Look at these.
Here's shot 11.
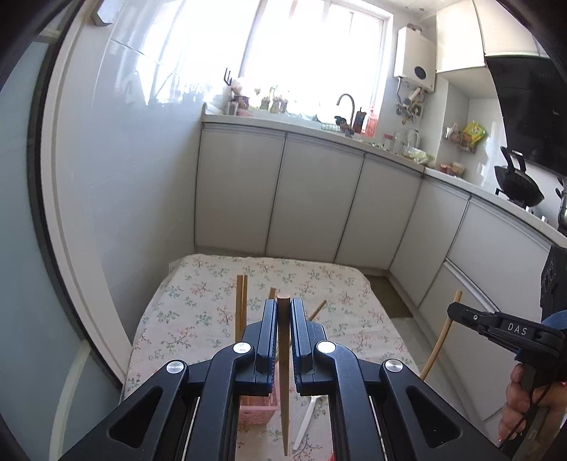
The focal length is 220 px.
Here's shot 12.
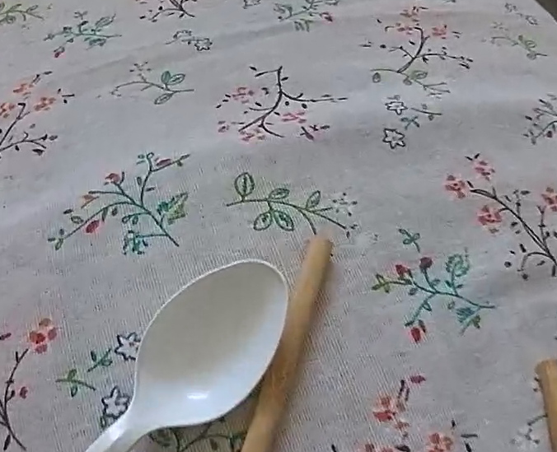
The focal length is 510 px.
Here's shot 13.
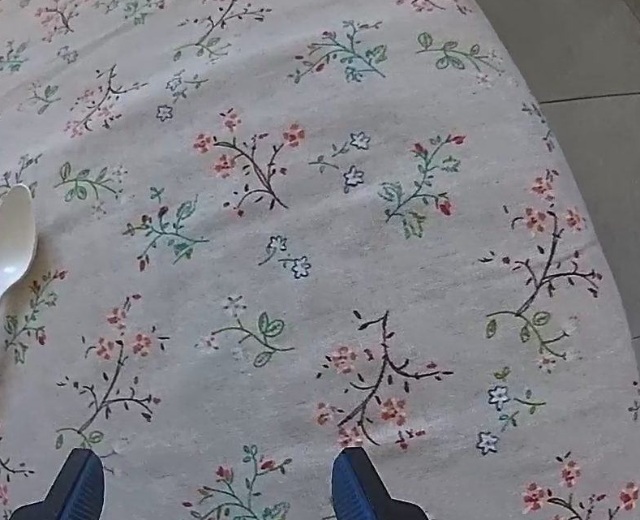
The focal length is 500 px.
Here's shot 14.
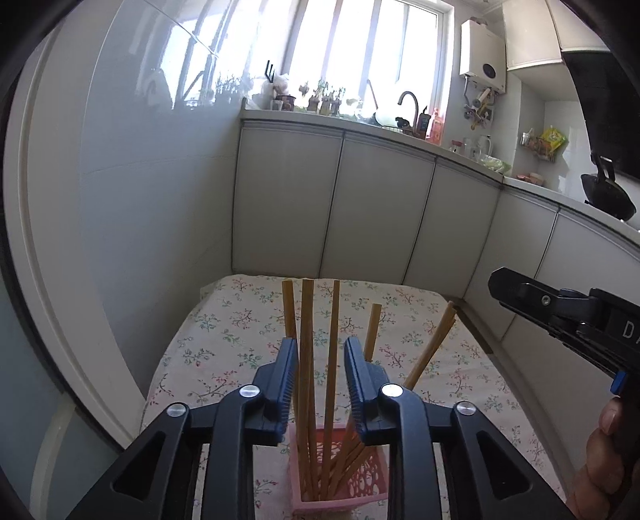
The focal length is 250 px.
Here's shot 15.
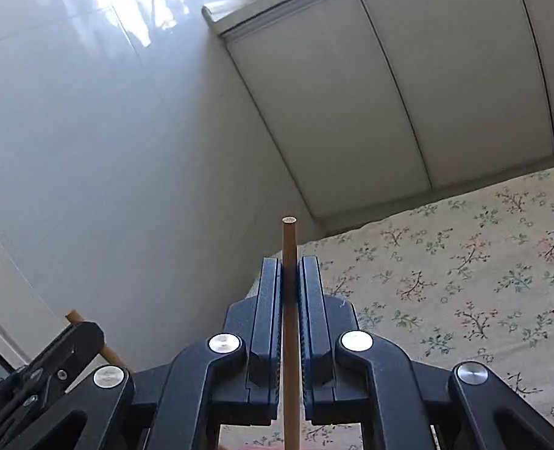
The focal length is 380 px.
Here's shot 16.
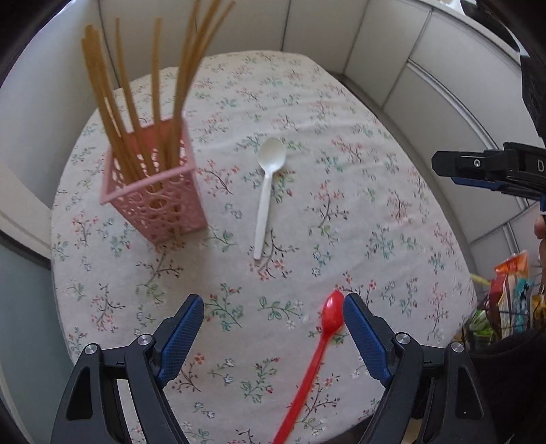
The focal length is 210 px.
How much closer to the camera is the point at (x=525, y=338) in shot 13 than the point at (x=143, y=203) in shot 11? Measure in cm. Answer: 33.3
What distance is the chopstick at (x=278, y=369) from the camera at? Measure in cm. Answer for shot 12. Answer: 14.7
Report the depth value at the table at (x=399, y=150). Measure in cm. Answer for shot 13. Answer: 22.0
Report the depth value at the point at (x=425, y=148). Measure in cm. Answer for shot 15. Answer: 96.9
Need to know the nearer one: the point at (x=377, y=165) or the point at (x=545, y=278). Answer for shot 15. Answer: point at (x=545, y=278)
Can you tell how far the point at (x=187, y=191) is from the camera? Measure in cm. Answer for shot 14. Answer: 52.6
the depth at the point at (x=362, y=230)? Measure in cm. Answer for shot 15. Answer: 63.0
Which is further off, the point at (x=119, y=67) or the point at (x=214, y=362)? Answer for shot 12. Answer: point at (x=119, y=67)
